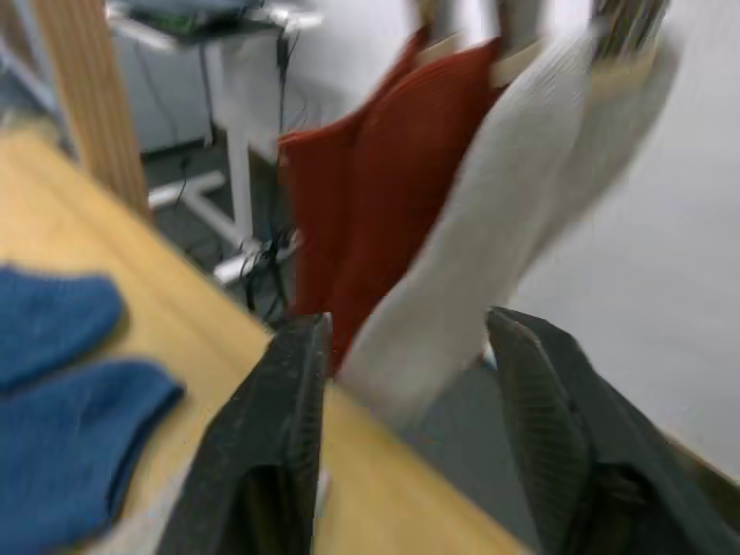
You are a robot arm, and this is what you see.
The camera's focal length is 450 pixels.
Depth reading at point (4, 437) (inches)?
around 9.5 inches
How much distance separates the camera from point (604, 392) (inches)?
around 2.6 inches
Give the depth of point (79, 108) relative to the camera. (Unit: inches)
around 18.5 inches
How much farther off is point (98, 111) than point (24, 300) (inches)?
around 5.6 inches
I want to know how far point (103, 155) is from the camera. (Unit: inches)
around 18.4 inches
